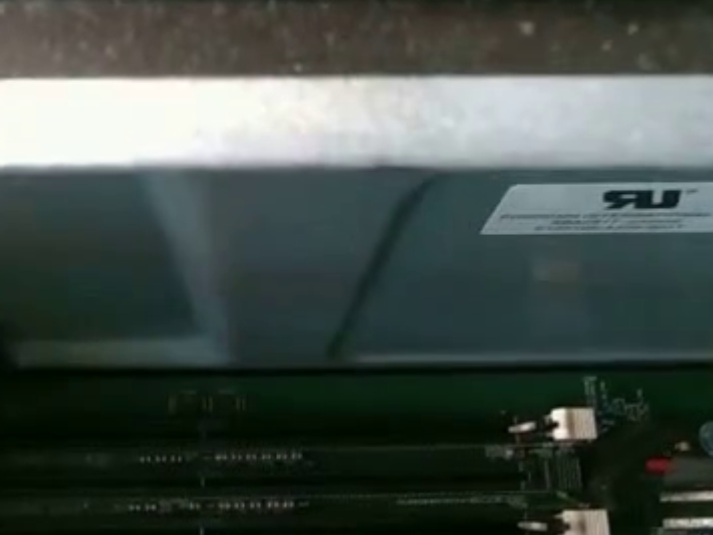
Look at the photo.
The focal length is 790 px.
Which is closer to the camera if you compare the spot at pixel x=131, y=413 and the spot at pixel x=371, y=321?
The spot at pixel x=371, y=321

Checking: how far is the spot at pixel x=187, y=501 from my camera right now?
175 mm

Along the viewing direction, how far away is the spot at pixel x=233, y=119?
42 mm

